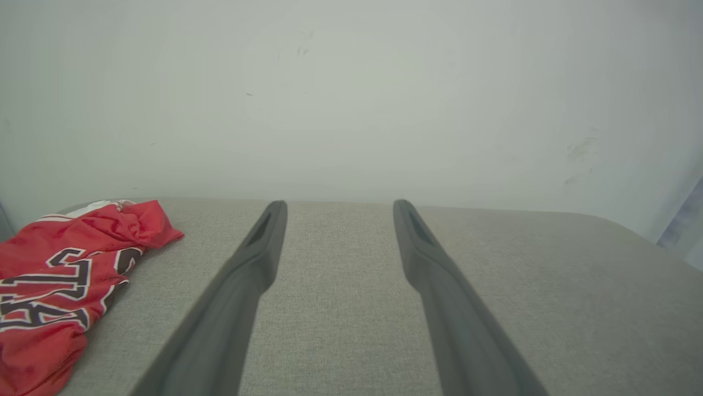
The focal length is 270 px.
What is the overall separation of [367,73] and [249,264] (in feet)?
1.818

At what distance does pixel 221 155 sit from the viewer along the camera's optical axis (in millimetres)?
590

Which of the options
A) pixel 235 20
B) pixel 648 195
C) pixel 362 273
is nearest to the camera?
pixel 362 273

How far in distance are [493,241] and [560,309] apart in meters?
0.135

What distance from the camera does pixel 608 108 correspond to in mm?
660

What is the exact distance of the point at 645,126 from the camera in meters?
0.696

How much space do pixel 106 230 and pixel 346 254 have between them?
0.886 ft

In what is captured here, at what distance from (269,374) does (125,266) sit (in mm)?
192

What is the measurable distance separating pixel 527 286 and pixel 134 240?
0.464m

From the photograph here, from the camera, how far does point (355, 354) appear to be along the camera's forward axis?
0.233 metres

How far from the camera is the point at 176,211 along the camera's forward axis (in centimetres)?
41.4

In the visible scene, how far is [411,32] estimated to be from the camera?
53.8 cm

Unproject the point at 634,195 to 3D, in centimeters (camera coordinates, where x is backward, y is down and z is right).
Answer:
(-78.7, 2.0, 87.6)

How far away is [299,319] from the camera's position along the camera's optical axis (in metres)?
0.256

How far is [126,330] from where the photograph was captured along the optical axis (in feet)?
0.747

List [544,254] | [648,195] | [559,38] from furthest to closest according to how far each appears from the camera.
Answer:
[648,195] > [559,38] > [544,254]

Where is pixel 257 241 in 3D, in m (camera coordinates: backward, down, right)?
(-0.084, 0.016, -0.029)

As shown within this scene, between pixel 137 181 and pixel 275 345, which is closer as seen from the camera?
pixel 275 345

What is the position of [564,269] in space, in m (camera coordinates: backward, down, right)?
(-0.370, 0.114, 0.303)

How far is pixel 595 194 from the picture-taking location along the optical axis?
765 mm

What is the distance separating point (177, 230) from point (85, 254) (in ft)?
0.341

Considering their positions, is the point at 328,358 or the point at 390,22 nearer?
the point at 328,358

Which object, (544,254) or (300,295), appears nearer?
(300,295)
